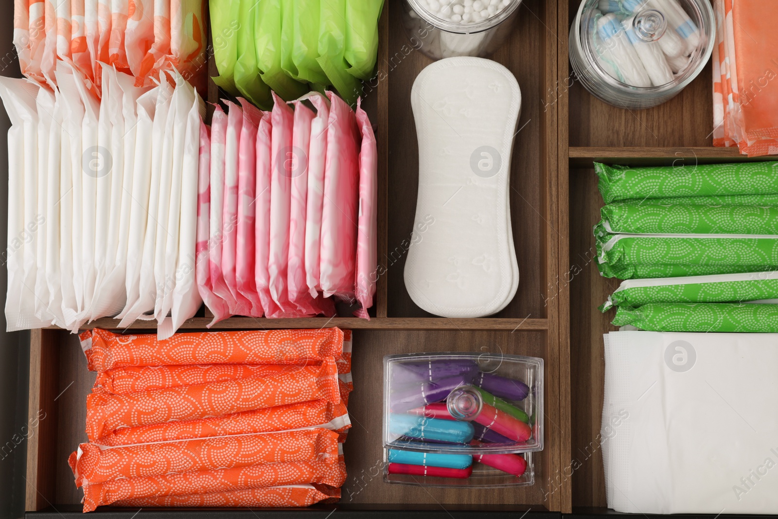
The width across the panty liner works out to 5.3 centimetres.
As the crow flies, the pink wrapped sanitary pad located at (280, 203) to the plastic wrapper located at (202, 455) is 15.1 centimetres.
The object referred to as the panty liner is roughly 15.6 centimetres long.
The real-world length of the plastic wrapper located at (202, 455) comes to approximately 15.2 centimetres.
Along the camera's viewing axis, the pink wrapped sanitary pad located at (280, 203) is 34.6 centimetres out.
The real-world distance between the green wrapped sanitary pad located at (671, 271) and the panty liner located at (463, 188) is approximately 13.3 centimetres.
